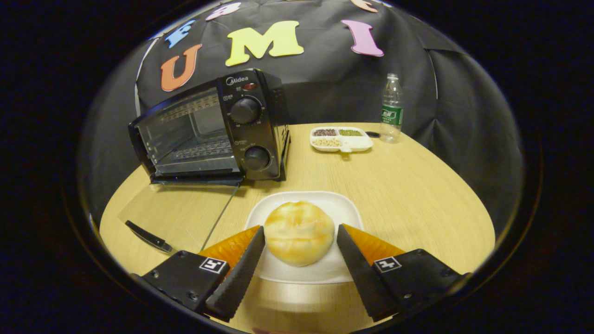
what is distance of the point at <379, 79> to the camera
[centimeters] 49.6 cm
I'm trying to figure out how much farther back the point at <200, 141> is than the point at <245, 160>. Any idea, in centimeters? 14.6 cm
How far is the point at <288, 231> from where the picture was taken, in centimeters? 12.4 cm
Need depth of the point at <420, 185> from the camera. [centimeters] 21.3 cm
